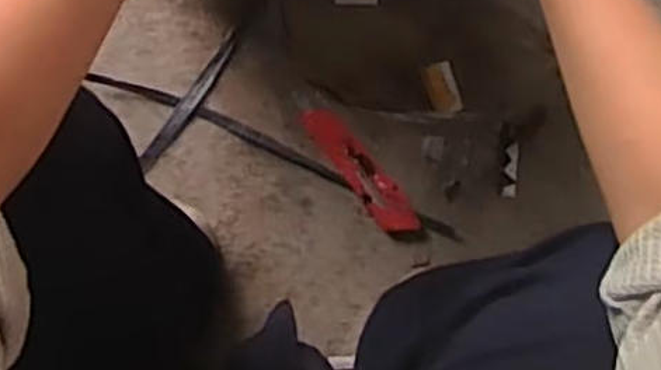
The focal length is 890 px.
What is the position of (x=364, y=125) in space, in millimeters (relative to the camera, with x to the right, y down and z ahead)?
(28, -50, 739)

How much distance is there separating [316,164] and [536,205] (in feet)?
0.638

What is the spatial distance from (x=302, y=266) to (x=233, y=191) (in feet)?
0.284

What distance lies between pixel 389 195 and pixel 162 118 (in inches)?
7.82

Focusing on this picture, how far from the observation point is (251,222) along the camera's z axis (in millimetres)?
743

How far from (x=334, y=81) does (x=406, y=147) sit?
8.3 centimetres

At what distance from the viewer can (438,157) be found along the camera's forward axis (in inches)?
29.92

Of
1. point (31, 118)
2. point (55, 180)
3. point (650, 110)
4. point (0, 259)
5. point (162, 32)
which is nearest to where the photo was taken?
point (0, 259)

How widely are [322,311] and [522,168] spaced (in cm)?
21.4

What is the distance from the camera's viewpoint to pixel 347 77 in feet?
2.469

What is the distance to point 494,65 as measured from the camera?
0.759 meters

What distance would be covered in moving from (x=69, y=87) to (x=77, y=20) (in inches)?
1.13

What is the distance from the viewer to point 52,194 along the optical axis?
1.923 feet

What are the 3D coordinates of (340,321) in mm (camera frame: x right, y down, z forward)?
(9, 117, 760)

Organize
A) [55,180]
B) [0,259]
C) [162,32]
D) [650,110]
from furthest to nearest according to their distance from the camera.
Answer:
1. [162,32]
2. [55,180]
3. [650,110]
4. [0,259]

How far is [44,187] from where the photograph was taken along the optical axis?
1.914 ft

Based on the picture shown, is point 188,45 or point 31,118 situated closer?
point 31,118

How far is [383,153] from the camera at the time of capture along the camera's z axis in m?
0.749

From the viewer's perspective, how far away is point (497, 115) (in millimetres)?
767

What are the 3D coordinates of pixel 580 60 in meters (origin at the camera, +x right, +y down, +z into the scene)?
(0.118, -0.059, 0.415)

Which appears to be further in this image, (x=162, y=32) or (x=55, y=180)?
(x=162, y=32)

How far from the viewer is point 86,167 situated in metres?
0.598

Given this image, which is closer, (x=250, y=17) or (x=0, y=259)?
(x=0, y=259)
